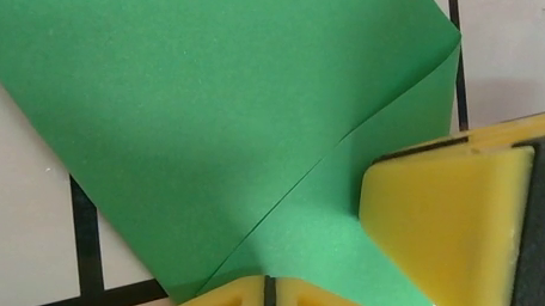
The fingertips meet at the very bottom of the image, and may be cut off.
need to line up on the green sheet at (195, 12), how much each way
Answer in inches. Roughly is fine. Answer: left: 1, then up: 2
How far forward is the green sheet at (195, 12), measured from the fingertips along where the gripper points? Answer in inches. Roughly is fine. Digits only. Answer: 1
